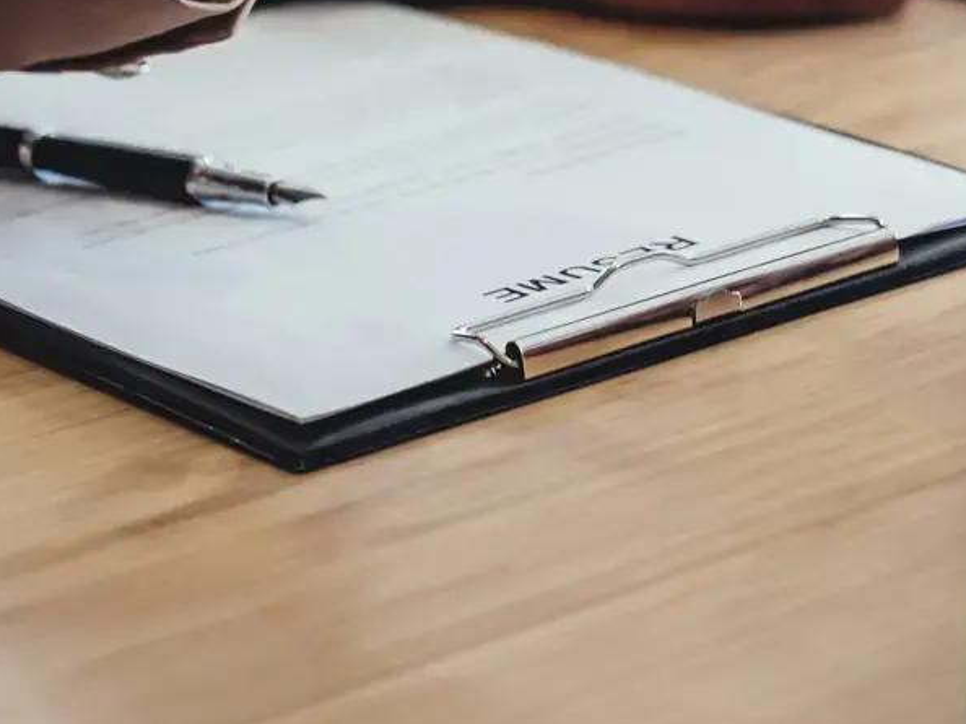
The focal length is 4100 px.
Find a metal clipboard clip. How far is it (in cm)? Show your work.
Location: (683, 295)
Edges: (457, 339), (893, 235)
Apparent size = √((893 − 457)² + (339 − 235)²) = 448 px
Actual size ≈ 8.3 cm
Depth = focal length × actual size / apparent size = 4100 × 8.3 / 448 = 76.0 cm
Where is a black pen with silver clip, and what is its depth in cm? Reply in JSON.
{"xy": [83, 161], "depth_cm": 81.9}
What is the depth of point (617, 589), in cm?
67.0
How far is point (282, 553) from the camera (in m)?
0.682
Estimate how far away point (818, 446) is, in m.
0.713
